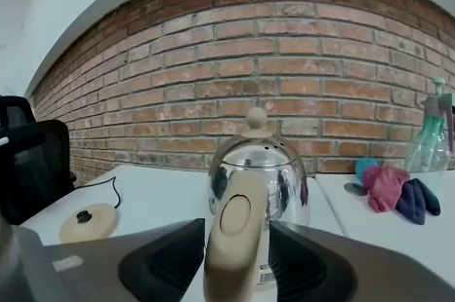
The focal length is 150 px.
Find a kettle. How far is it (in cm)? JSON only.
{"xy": [257, 150], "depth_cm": 15.4}
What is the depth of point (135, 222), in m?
0.28
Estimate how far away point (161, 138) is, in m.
0.52
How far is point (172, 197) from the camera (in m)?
0.38
